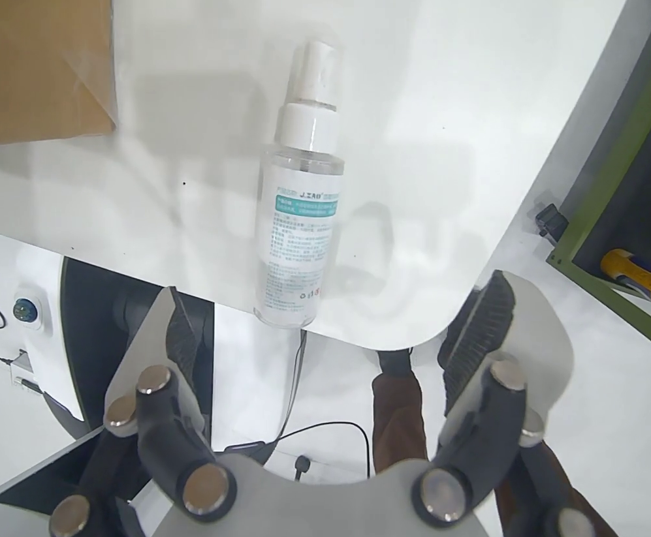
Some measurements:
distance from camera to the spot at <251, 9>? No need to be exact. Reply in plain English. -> About 15 centimeters from the camera.
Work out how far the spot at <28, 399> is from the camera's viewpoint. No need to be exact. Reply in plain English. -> About 120 centimeters.
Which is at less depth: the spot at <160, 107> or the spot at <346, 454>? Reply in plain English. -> The spot at <160, 107> is in front.
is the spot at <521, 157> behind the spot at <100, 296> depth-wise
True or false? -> false
